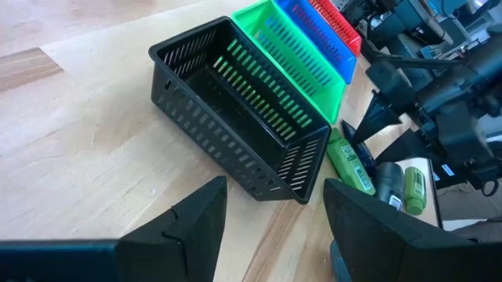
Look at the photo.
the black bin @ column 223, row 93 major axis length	161 mm
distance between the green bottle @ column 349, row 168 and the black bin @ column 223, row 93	177 mm
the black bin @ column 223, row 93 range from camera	279 mm
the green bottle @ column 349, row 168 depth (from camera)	313 mm
